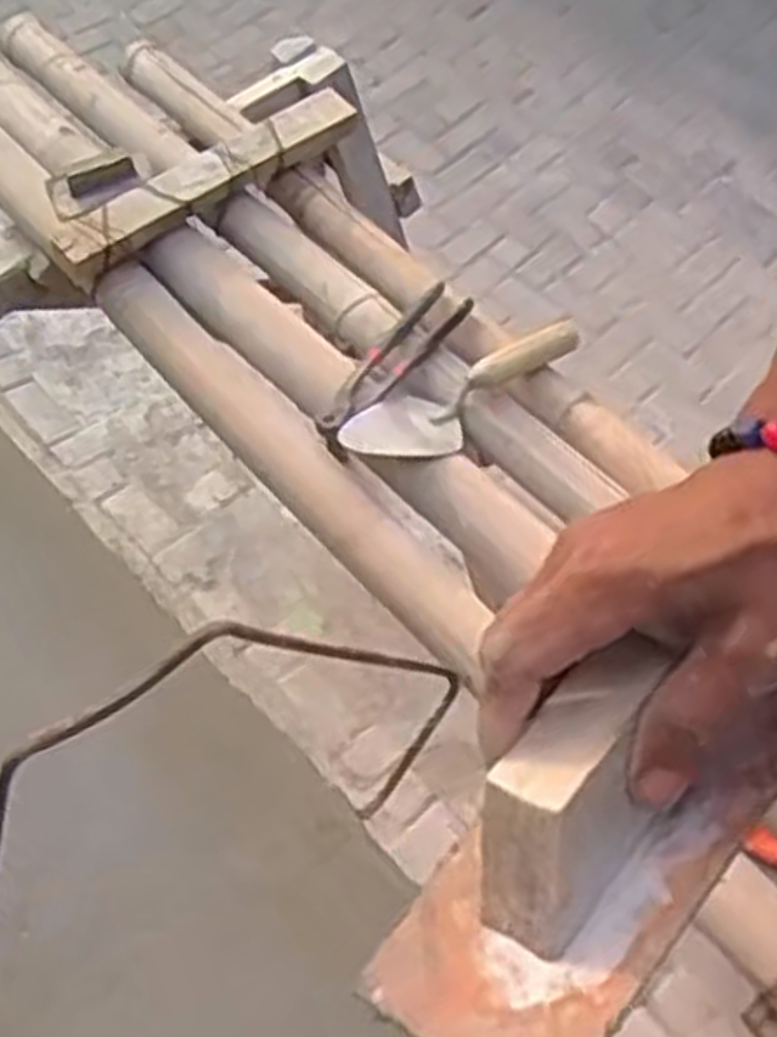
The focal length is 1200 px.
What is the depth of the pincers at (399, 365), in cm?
119.8
